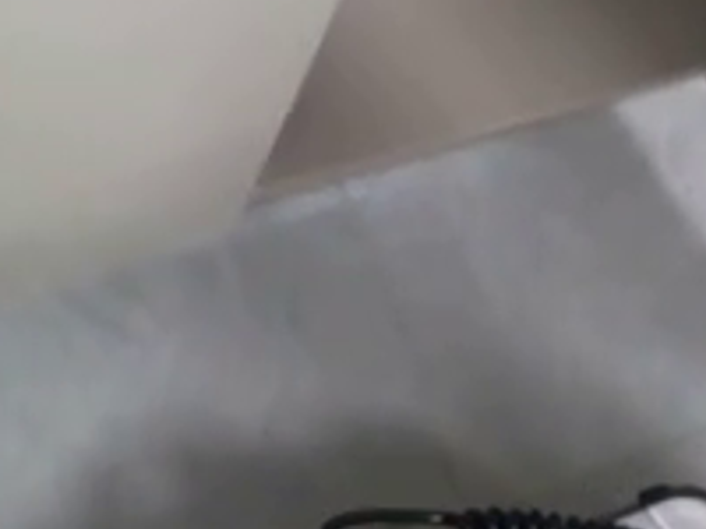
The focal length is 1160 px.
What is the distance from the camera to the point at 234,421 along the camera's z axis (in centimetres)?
75.9

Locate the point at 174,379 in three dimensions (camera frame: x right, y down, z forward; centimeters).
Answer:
(-11.8, 7.6, 75.4)

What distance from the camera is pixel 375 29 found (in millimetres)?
695

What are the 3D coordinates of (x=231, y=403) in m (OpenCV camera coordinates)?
(-0.082, 0.093, 0.761)

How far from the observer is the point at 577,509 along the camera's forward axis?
80.7 cm

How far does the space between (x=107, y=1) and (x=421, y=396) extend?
1.567ft

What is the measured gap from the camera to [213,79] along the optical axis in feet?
1.543

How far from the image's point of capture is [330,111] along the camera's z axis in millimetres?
673

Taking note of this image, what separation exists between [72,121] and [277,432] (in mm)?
362

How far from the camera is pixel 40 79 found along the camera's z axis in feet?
1.334

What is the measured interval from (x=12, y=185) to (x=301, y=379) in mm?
333

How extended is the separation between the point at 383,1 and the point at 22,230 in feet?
0.902

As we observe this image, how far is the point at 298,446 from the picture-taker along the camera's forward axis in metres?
0.766

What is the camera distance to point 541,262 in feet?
2.789

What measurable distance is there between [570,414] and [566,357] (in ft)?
0.135

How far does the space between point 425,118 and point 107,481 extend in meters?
0.303

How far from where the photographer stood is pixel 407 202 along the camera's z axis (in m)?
0.834

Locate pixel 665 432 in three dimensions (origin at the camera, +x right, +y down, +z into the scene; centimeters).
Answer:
(22.7, 12.3, 84.2)
